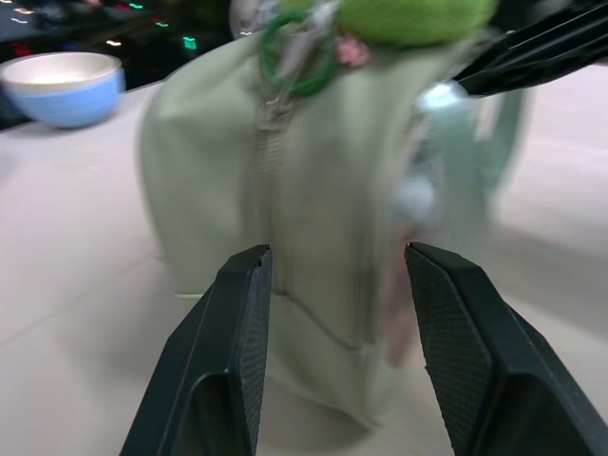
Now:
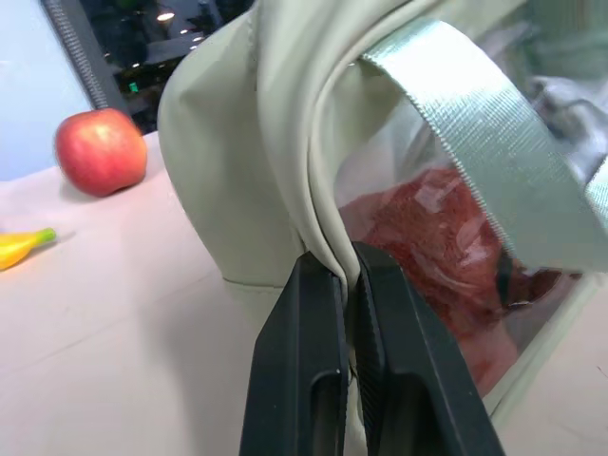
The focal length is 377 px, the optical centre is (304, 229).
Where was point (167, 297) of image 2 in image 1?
[15, 349]
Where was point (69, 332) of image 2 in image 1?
out of view
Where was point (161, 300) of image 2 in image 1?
[7, 353]
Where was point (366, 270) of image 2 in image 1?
on the gripper
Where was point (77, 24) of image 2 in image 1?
out of view
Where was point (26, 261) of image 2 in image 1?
out of view
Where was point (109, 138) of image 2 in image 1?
out of view
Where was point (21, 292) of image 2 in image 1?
out of view
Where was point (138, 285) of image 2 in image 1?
out of view
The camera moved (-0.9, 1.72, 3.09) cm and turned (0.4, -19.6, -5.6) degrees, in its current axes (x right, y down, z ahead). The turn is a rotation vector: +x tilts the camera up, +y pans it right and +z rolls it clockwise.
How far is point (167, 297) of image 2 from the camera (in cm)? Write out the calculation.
Match in image 1: (15, 349)
Lens distortion: too large to triangulate
Depth by eye ≈ 23.7 cm
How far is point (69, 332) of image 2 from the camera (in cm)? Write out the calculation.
Match in image 1: out of view, so can't triangulate
Depth by eye ≈ 22.8 cm
